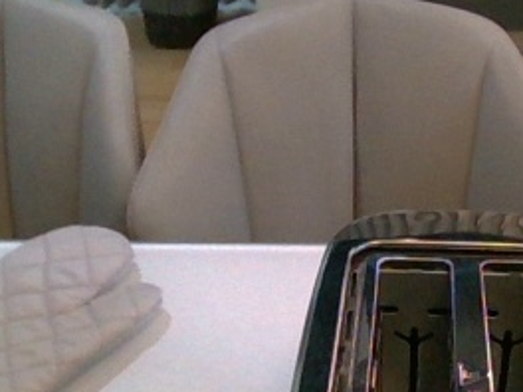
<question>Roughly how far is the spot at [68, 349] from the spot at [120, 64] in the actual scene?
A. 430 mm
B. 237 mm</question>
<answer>A.</answer>
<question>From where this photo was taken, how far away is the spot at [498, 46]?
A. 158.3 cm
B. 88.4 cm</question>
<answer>B.</answer>
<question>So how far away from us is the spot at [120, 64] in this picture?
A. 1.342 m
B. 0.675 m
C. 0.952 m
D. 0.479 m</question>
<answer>C.</answer>
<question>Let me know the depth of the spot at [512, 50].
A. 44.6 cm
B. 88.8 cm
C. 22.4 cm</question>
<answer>B.</answer>
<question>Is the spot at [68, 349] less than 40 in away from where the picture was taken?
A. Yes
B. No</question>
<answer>A.</answer>
